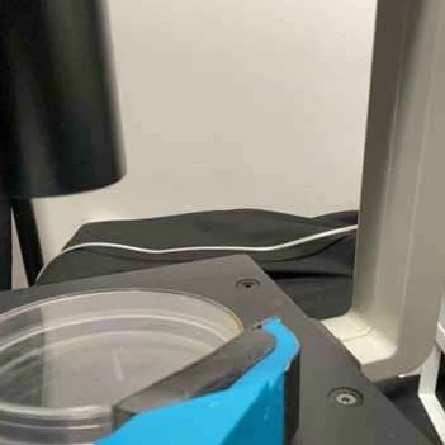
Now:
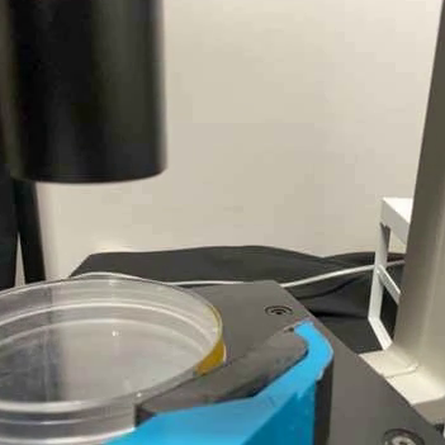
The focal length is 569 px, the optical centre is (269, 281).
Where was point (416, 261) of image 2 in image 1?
[365, 238]
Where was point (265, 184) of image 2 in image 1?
[250, 148]
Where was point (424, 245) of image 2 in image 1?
[371, 223]
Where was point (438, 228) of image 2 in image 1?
[381, 209]
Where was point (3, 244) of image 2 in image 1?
out of view
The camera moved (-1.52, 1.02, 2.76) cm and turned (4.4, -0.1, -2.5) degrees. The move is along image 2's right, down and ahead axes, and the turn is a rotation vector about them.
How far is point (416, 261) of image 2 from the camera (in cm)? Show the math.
Same point in image 1: (365, 238)
Lens distortion: small
Corrected for the turn = (365, 238) rotated by (-4.4, 0.1, 2.5) degrees = (367, 286)
Disparity in x = 367 − 416 = -49 px
Pixels from centre = 367 − 269 = 98 px
Depth = (focal length × move right − pixels from centre × move ahead) ÷ disparity = (569 × (-1.52) − 98 × 2.76) ÷ (-49) = (-864.88 − 270.48) ÷ (-49) = -1135.36 ÷ (-49) = 23.2 cm
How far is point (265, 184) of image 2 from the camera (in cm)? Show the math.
Same point in image 1: (250, 148)
Lens distortion: small
Corrected for the turn = (250, 148) rotated by (-4.4, 0.1, 2.5) degrees = (256, 193)
Disparity in x = 256 − 265 = -9 px, too small to triangulate
Depth ≈ 90.9 cm
